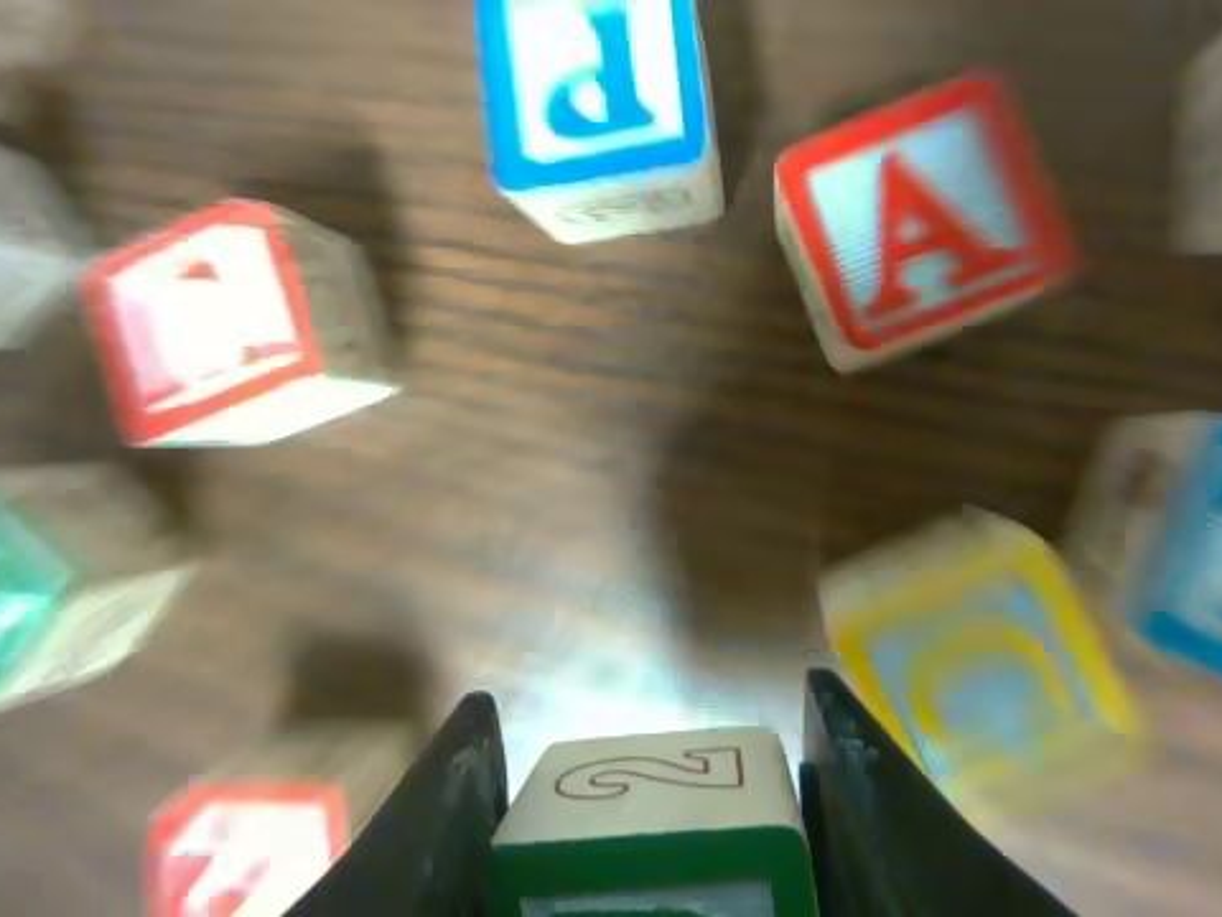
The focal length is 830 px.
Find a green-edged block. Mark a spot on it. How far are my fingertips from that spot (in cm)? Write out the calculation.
Where the fingertips would meet: at (626, 758), depth ≈ 9.5 cm
Green-edged block: at (650, 829), depth ≈ 7.5 cm
Forward = object depth - fingertip depth = 7.5 - 9.5 = -2.0 cm
Right of the fingertips ≈ 0.2 cm
Down from the fingertips ≈ -0.1 cm
Distance = sqrt(forward^2 + right^2 + down^2) = sqrt((-2.0)^2 + 0.2^2 + (-0.1)^2) = 2.0 cm
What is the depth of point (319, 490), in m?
0.156
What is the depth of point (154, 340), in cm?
12.8
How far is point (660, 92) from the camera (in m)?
0.113
